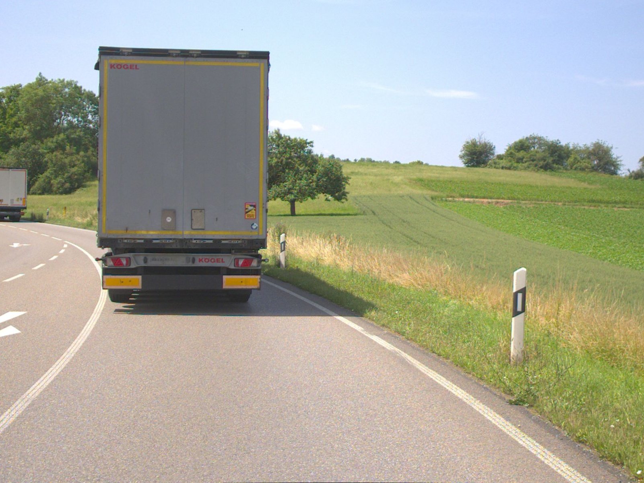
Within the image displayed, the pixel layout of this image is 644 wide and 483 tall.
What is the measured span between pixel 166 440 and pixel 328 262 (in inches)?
948

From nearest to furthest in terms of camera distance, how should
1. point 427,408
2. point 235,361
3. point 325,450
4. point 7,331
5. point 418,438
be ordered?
point 325,450 < point 418,438 < point 427,408 < point 235,361 < point 7,331

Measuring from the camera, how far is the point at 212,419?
1034 centimetres

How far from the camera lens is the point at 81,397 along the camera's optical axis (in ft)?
38.0

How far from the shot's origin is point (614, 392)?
11.6 meters

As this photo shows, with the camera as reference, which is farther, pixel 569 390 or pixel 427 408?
pixel 569 390

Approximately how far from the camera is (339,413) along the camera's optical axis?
10764mm

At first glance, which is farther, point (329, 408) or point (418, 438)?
point (329, 408)

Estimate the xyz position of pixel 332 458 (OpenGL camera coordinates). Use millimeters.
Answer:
(64, -1366, -8740)

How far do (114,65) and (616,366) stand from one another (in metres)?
9.05

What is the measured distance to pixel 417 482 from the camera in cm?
794

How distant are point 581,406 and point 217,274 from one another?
10773 mm

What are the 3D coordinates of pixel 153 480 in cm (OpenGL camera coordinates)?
(-97, -137, -799)

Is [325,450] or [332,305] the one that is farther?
[332,305]

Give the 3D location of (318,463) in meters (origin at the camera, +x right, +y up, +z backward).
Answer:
(-0.02, -1.37, -8.56)

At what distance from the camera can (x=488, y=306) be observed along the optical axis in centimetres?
2176

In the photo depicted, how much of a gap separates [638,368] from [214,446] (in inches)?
272

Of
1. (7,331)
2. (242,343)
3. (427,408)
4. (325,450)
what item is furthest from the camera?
(7,331)

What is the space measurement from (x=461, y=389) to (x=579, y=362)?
1493mm

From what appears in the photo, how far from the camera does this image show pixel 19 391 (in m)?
11.8

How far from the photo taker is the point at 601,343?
1548 cm

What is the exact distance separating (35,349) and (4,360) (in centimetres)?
104

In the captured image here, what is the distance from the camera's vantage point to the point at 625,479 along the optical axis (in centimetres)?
809
